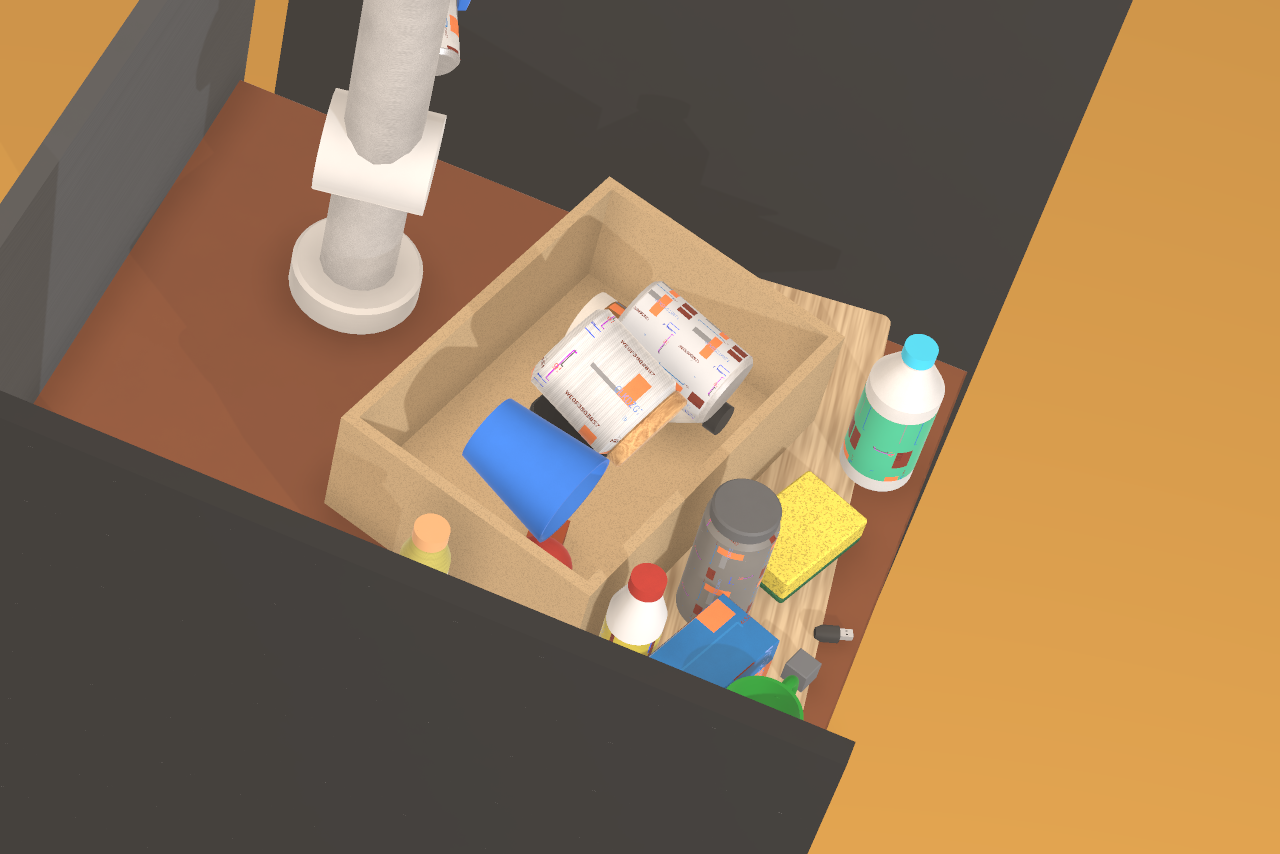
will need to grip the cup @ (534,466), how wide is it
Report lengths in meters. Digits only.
0.08

